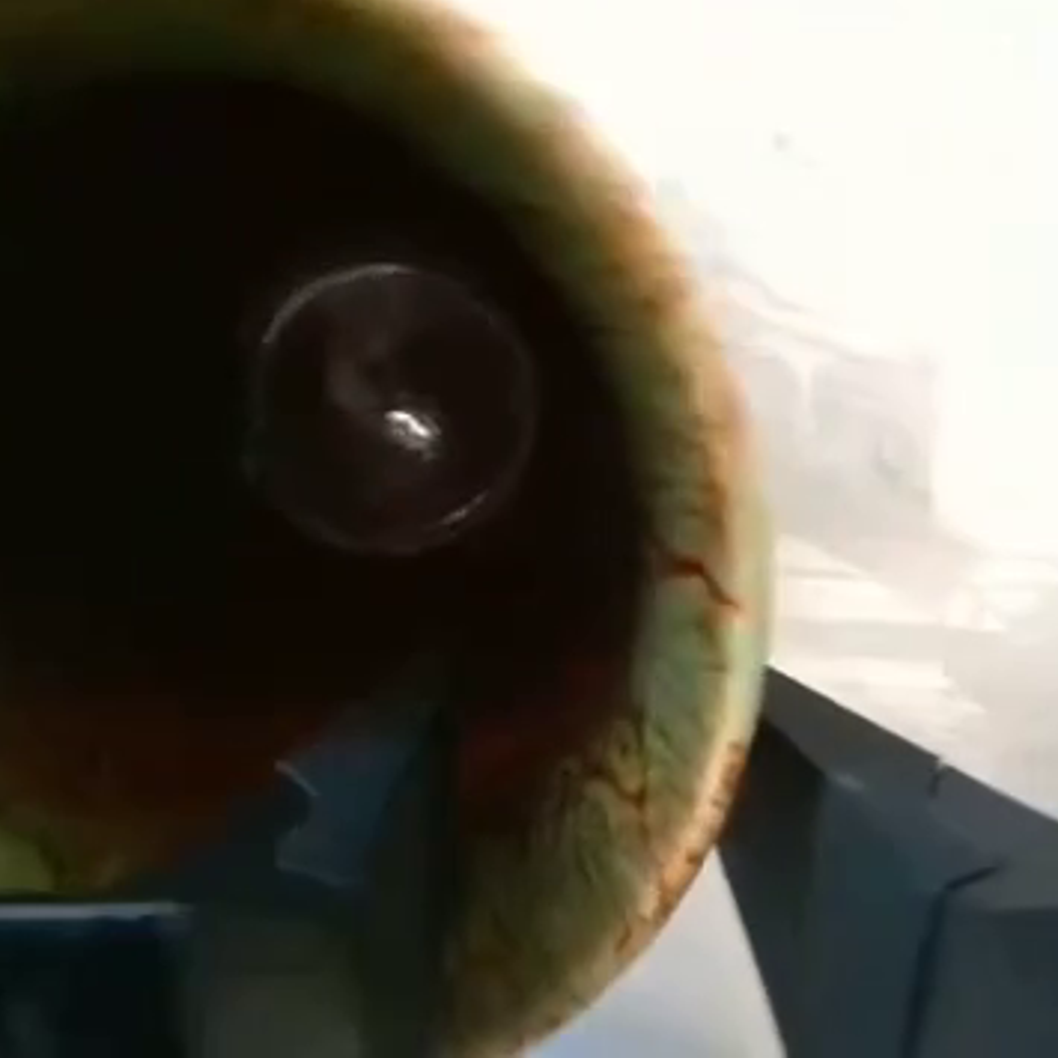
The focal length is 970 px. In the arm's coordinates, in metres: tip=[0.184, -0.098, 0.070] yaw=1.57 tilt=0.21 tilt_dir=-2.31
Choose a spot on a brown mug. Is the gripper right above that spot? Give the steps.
Brown mug: at (150, 421)
Going straight down, the gripper lands at: (598, 688)
Gap right in the image ≈ -0.073 m
Gap up in the image ≈ 0.024 m
Image right, in the arm's axes = (cos(yaw), sin(yaw)) = (cos(1.57), sin(1.57)) = (0.001, 1.000)
Image up, in the arm's axes = (-sin(yaw), cos(yaw)) = (-1.000, 0.001)
Move = gap right × image right + gap up × image up = -0.073 × (0.001, 1.000) + 0.024 × (-1.000, 0.001) = (-0.024, -0.073) m
New position = tip + move = (0.184, -0.098) + (-0.024, -0.073) = (0.160, -0.171) m
Length of the move = √((-0.024)² + (-0.073)²) = 0.077 m
Lined up (within 0.02 m)? 0.077 ≥ 0.02, so no
